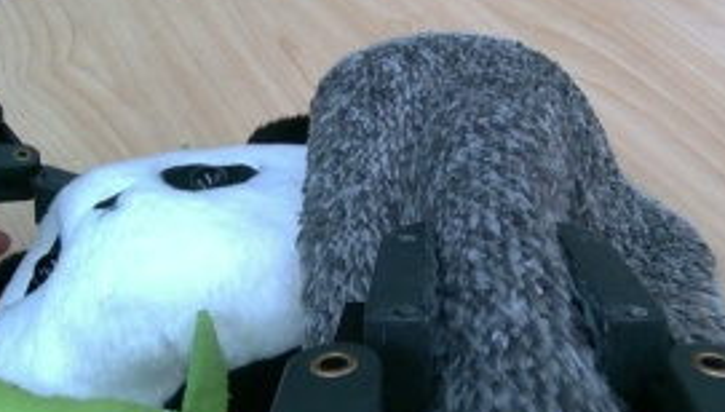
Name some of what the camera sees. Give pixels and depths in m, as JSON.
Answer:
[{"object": "grey cloth", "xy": [466, 185], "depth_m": 0.103}, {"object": "panda", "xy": [145, 279], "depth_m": 0.141}]

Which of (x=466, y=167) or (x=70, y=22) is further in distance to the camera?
(x=70, y=22)

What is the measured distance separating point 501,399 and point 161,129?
0.954 ft

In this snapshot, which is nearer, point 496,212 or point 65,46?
point 496,212

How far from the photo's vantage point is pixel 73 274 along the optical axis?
148mm

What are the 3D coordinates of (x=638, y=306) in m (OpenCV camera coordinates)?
(0.037, 0.013, 0.073)

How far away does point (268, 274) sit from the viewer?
14.0 cm

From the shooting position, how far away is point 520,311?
78mm

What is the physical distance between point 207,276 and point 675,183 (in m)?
0.211

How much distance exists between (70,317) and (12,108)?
0.260m

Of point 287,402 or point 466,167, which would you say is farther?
point 466,167

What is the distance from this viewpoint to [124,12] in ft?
1.275

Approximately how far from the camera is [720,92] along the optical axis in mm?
273

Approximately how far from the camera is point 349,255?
11.1 cm

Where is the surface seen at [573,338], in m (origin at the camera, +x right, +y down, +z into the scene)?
(0.029, 0.018, 0.075)

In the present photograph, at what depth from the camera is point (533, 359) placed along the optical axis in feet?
0.236

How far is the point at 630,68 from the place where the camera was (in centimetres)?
29.2
